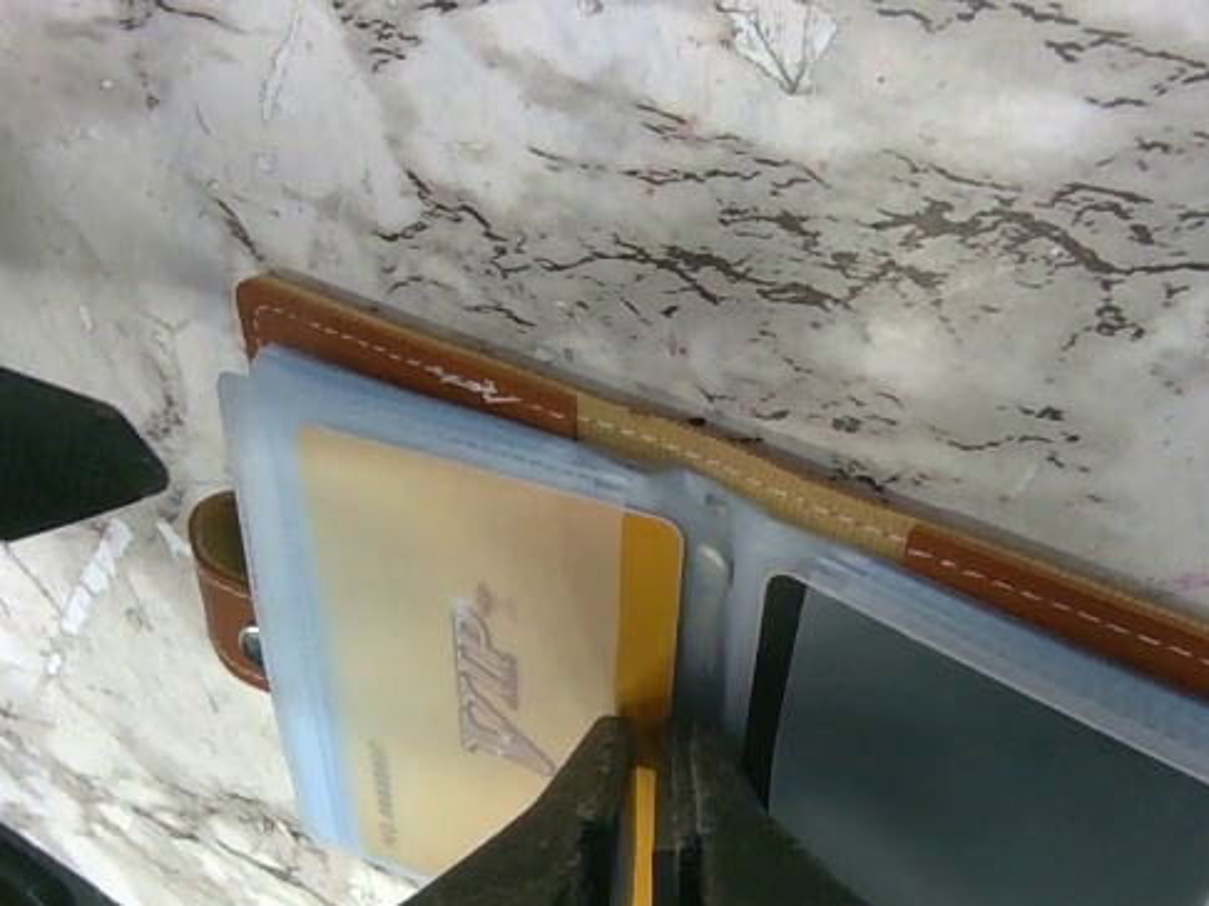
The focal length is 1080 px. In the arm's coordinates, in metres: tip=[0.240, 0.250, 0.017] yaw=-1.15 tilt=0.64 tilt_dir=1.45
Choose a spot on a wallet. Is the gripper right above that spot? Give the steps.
Wallet: pixel (508, 558)
Where the gripper would land: (682, 711)
Offset right in the image: about -0.018 m
Offset up in the image: about 0.026 m
Image right, in the arm's axes = (cos(yaw), sin(yaw)) = (cos(-1.15), sin(-1.15)) = (0.408, -0.913)
Image up, in the arm's axes = (-sin(yaw), cos(yaw)) = (0.913, 0.408)
Move = offset right * image right + offset up * image up = -0.018 * (0.408, -0.913) + 0.026 * (0.913, 0.408) = (0.016, 0.027) m
New position = tip + move = (0.240, 0.250) + (0.016, 0.027) = (0.256, 0.277) m
Distance to move = sqrt(0.016^2 + 0.027^2) = 0.031 m
Lined up (within 0.02 m)? 0.031 >= 0.02, so no
